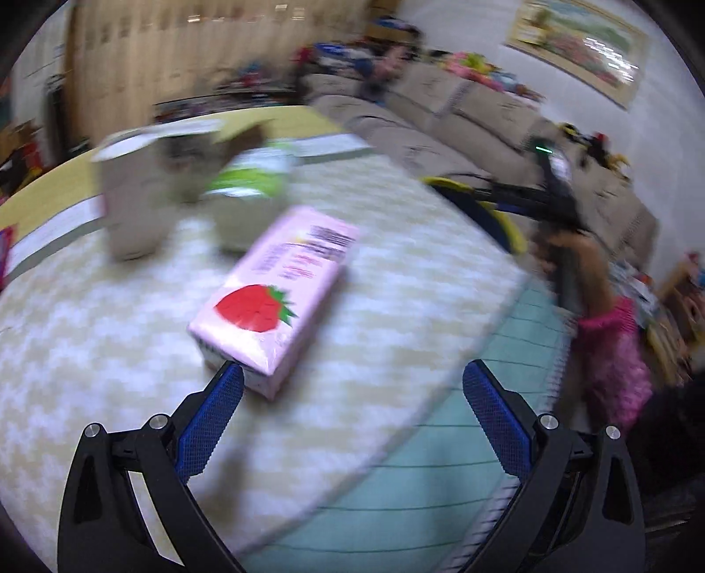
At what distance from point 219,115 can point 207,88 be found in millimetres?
2503

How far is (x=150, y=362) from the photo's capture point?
0.127 meters

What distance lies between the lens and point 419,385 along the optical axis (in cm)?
16.9

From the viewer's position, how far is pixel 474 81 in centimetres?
134.5

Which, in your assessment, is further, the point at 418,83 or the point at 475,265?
the point at 418,83

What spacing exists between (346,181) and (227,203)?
173 millimetres

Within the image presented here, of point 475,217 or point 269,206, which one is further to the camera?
point 475,217

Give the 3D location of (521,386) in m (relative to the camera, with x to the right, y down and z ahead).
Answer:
(0.145, 0.082, 0.188)

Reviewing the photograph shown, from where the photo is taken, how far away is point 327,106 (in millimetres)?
1611

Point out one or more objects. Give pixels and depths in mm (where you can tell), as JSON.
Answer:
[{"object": "table", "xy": [110, 352]}, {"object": "pink strawberry carton", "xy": [273, 290], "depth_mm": 135}, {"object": "green-and-white bottle", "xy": [247, 185], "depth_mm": 166}, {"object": "opened cardboard box", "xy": [131, 194], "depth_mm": 136}]

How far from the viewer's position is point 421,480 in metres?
0.128

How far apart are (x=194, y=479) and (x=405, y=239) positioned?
26.0cm

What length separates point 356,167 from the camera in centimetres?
34.1

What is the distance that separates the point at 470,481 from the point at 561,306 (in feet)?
0.828

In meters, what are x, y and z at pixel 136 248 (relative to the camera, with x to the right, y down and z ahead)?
(-0.171, -0.034, 0.165)

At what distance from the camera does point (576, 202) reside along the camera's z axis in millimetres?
221

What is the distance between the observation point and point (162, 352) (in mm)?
133

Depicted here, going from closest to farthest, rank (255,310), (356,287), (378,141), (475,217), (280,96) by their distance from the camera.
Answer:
1. (255,310)
2. (356,287)
3. (475,217)
4. (378,141)
5. (280,96)
